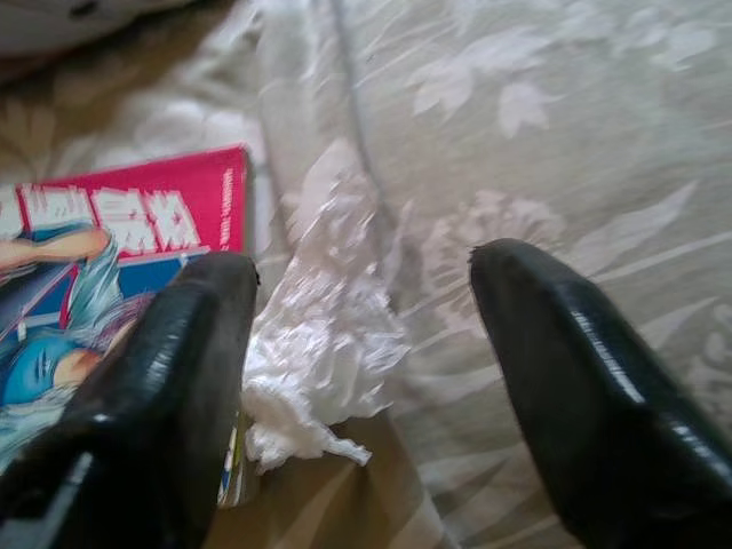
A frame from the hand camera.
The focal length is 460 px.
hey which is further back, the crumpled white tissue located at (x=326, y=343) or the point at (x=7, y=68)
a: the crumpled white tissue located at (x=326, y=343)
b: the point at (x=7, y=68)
b
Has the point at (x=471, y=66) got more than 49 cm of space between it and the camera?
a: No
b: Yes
a
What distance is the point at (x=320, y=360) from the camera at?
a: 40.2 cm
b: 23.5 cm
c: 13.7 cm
c
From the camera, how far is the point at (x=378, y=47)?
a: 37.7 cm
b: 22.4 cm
b
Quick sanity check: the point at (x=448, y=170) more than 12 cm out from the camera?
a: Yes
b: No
a
